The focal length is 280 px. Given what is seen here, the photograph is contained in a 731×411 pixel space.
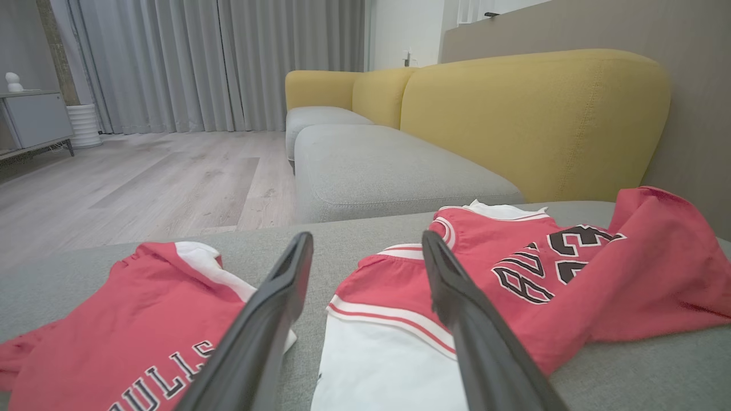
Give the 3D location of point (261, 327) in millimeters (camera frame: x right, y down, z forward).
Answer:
(-25, 26, 66)

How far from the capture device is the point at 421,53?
1922 millimetres

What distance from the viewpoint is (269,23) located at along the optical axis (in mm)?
2923

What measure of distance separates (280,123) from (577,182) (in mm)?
3236

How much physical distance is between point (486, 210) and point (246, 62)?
3429mm

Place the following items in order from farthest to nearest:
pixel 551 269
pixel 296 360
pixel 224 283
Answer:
pixel 551 269
pixel 224 283
pixel 296 360

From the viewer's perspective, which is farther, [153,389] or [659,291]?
[659,291]

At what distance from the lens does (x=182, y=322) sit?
180 millimetres

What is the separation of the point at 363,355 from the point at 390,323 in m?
0.034

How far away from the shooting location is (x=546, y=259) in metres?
0.277

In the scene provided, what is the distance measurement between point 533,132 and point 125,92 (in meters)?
3.812

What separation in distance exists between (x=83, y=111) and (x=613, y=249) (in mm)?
3414

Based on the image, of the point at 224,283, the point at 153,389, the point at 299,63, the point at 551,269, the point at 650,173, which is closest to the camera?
the point at 153,389

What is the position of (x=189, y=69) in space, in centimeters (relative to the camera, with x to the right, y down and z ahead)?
(-189.1, -158.9, 291.1)

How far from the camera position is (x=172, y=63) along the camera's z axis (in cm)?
285.2

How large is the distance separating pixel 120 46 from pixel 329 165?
3.427 metres

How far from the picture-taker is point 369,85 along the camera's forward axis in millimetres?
2068

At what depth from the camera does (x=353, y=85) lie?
2.561 metres

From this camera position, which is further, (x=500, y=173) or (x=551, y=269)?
(x=500, y=173)

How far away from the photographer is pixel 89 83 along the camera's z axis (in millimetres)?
2712

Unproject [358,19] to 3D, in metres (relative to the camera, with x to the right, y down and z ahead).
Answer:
(-0.088, -2.265, 3.120)

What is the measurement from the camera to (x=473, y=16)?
62.71 inches

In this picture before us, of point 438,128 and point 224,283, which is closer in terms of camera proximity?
point 224,283
